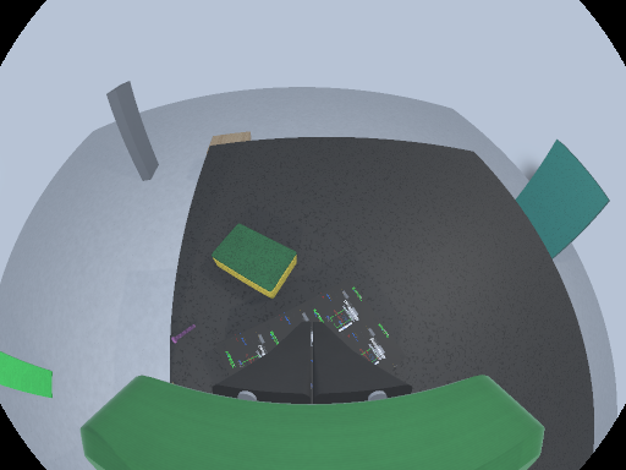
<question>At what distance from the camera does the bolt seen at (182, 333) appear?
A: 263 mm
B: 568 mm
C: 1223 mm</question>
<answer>A</answer>
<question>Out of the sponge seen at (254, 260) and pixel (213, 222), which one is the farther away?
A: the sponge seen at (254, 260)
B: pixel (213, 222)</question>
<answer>B</answer>
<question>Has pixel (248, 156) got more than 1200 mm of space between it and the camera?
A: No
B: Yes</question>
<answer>A</answer>
